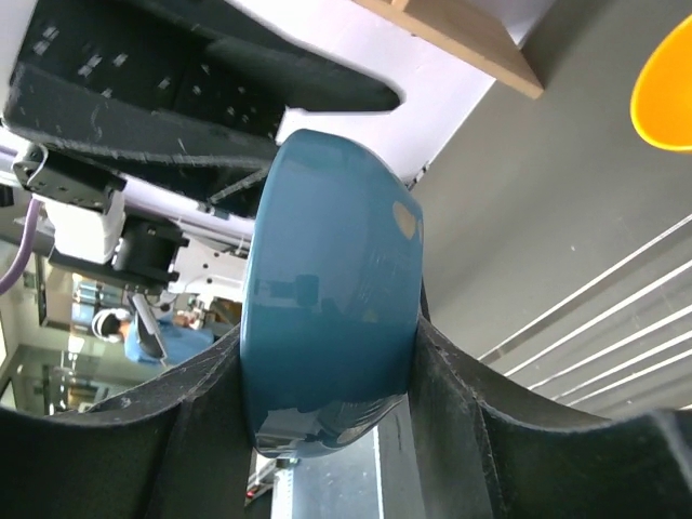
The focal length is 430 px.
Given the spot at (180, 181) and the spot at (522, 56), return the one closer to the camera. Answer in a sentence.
Between the spot at (180, 181) and the spot at (522, 56), the one that comes first in depth is the spot at (180, 181).
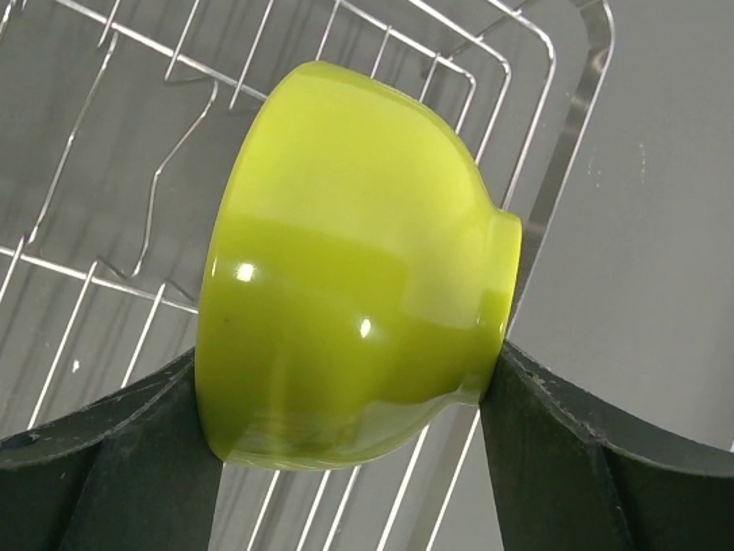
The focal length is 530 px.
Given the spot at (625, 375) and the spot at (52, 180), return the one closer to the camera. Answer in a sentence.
Between the spot at (625, 375) and the spot at (52, 180), the one that comes first in depth is the spot at (52, 180).
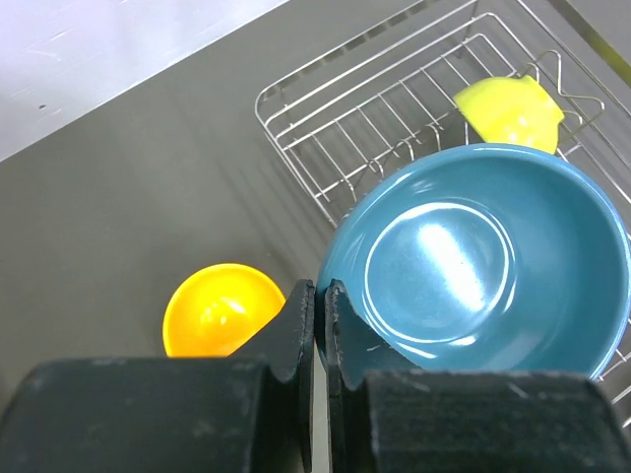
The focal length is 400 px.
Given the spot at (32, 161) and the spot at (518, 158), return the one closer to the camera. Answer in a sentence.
Between the spot at (32, 161) and the spot at (518, 158), the one that comes first in depth is the spot at (518, 158).
